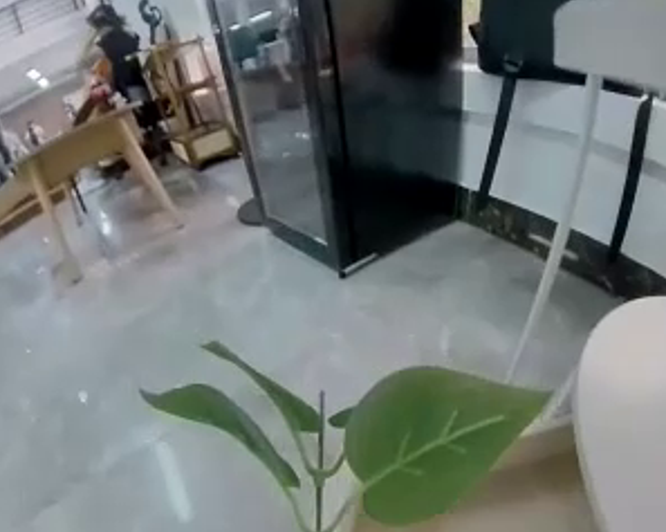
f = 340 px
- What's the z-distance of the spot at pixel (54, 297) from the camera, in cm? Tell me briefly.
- Close to 103.8 cm.
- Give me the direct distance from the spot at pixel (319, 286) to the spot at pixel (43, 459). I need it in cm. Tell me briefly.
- They're about 70.9 cm apart.
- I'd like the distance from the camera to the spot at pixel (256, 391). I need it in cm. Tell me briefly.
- Looks like 55.1 cm.
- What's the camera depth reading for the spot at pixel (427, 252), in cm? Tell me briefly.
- Roughly 88.8 cm from the viewpoint.
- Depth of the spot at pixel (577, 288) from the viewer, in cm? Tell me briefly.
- Roughly 70.9 cm from the viewpoint.
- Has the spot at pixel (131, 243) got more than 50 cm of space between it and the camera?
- Yep.
